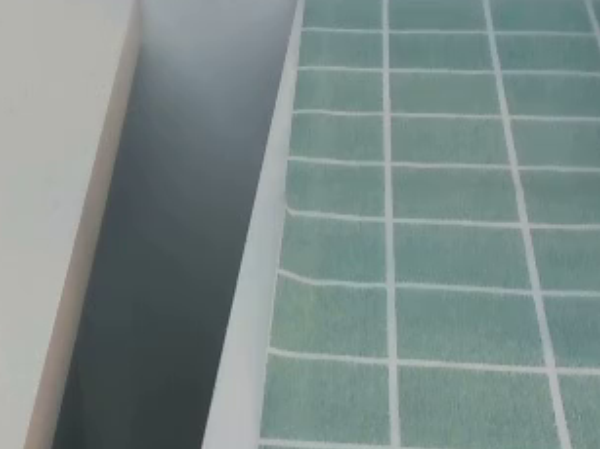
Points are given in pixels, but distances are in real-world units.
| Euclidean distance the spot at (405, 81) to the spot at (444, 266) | 0.13 metres. |
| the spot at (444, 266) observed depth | 0.39 metres. |
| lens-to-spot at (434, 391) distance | 0.34 metres. |
